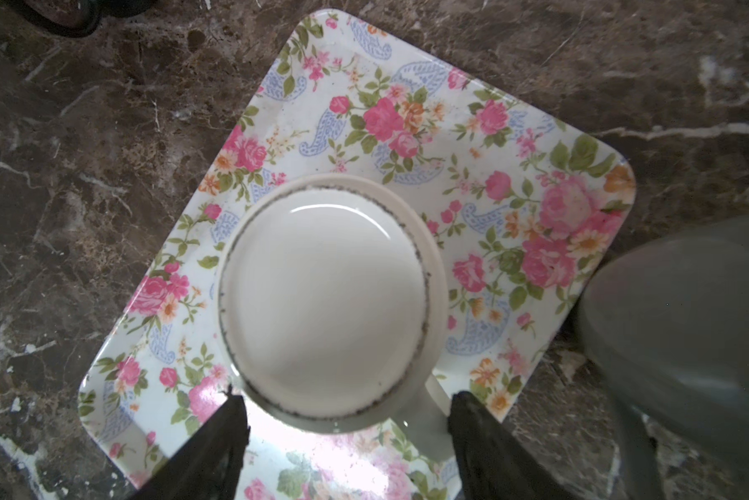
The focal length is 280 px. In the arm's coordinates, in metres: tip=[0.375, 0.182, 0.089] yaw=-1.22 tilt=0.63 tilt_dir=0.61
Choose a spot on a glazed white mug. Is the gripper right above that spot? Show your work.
Glazed white mug: at (332, 286)
Where the gripper would land: (347, 409)
Error right in the image ≈ -0.003 m
Error up in the image ≈ 0.038 m
Image right, in the arm's axes = (cos(yaw), sin(yaw)) = (cos(-1.22), sin(-1.22)) = (0.344, -0.939)
Image up, in the arm's axes = (-sin(yaw), cos(yaw)) = (0.939, 0.344)
Move = error right × image right + error up × image up = -0.003 × (0.344, -0.939) + 0.038 × (0.939, 0.344) = (0.035, 0.016) m
New position = tip + move = (0.375, 0.182) + (0.035, 0.016) = (0.410, 0.198) m
Length of the move = √(0.035² + 0.016²) = 0.038 m
Lined up (within 0.02 m)? 0.038 ≥ 0.02, so no
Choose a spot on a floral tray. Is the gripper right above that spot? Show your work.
Floral tray: at (518, 190)
Where the gripper would land: (347, 409)
Error right in the image ≈ 0.086 m
Error up in the image ≈ 0.090 m
Image right, in the arm's axes = (cos(yaw), sin(yaw)) = (cos(-1.22), sin(-1.22)) = (0.344, -0.939)
Image up, in the arm's axes = (-sin(yaw), cos(yaw)) = (0.939, 0.344)
Move = error right × image right + error up × image up = 0.086 × (0.344, -0.939) + 0.090 × (0.939, 0.344) = (0.114, -0.050) m
New position = tip + move = (0.375, 0.182) + (0.114, -0.050) = (0.489, 0.132) m
Length of the move = √(0.114² + (-0.050)²) = 0.124 m
Lined up (within 0.02 m)? 0.124 ≥ 0.02, so no
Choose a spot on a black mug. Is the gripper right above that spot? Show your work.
Black mug: at (67, 30)
Where the gripper would land: (347, 409)
Error right in the image ≈ -0.210 m
Error up in the image ≈ 0.209 m
Image right, in the arm's axes = (cos(yaw), sin(yaw)) = (cos(-1.22), sin(-1.22)) = (0.344, -0.939)
Image up, in the arm's axes = (-sin(yaw), cos(yaw)) = (0.939, 0.344)
Move = error right × image right + error up × image up = -0.210 × (0.344, -0.939) + 0.209 × (0.939, 0.344) = (0.124, 0.269) m
New position = tip + move = (0.375, 0.182) + (0.124, 0.269) = (0.499, 0.451) m
Length of the move = √(0.124² + 0.269²) = 0.296 m
Lined up (within 0.02 m)? 0.296 ≥ 0.02, so no
